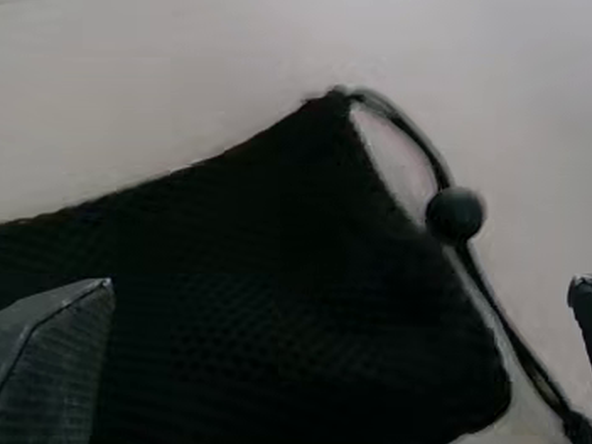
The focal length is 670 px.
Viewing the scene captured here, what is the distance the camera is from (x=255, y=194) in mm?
179

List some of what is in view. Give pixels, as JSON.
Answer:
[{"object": "black drawstring pouch", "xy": [179, 331]}]

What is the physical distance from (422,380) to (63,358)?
0.079m

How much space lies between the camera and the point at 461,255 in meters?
0.185

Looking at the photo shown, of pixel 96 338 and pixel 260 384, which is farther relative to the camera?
pixel 260 384

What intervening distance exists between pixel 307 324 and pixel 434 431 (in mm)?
34

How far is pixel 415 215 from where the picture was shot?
0.633 feet

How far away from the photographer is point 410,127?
0.211 metres

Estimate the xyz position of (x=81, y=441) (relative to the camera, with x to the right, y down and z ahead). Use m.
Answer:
(-0.028, 0.029, 0.085)

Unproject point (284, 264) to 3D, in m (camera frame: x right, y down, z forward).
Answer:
(-0.003, 0.010, 0.163)

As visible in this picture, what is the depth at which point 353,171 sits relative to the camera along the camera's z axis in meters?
0.177

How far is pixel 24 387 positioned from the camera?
2.71 inches

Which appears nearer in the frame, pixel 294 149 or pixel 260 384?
pixel 260 384

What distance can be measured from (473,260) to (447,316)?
0.042 metres

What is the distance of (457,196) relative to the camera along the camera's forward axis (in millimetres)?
190

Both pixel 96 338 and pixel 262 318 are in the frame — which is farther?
pixel 262 318

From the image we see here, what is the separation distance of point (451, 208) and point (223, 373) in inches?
3.44

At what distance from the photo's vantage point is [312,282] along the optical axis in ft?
0.515
